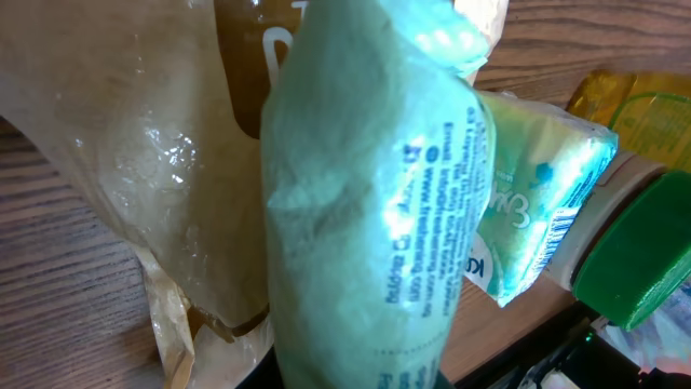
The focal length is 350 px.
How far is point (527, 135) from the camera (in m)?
0.118
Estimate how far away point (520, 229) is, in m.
0.126
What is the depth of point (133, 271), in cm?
10.9
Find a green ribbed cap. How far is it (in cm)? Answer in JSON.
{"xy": [637, 266], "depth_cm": 12.2}
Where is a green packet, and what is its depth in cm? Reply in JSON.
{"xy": [555, 147], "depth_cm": 11.2}
